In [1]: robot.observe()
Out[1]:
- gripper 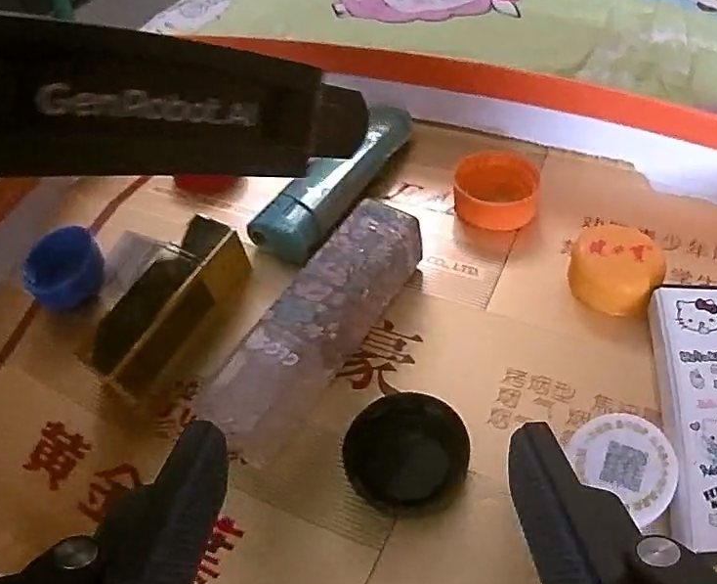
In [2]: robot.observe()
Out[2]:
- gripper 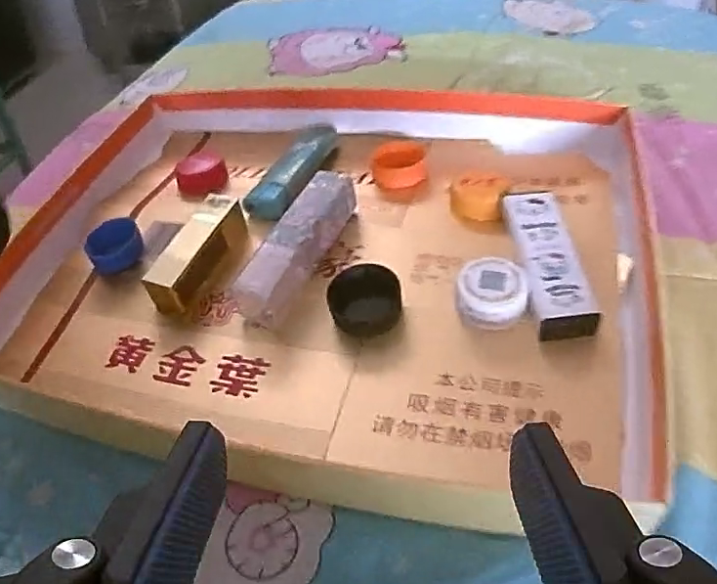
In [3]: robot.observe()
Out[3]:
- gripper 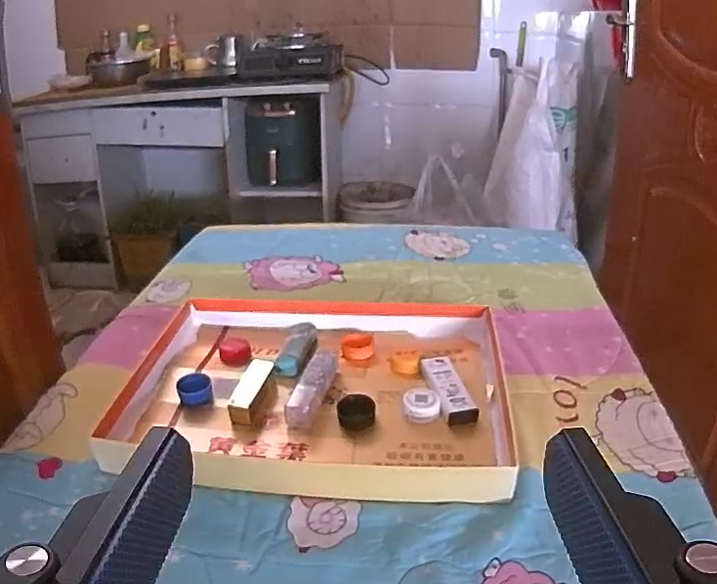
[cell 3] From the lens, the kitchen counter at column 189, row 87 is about 1.82 m away.
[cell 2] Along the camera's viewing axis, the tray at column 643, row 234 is 0.23 m out.
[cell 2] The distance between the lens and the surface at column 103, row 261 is 0.28 m.
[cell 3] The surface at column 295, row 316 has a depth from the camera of 0.59 m.
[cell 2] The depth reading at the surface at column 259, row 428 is 0.22 m.
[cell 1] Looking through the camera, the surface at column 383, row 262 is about 0.16 m away.
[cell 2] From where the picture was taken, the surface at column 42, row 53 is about 2.55 m away.
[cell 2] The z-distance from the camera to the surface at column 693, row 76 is 0.39 m.
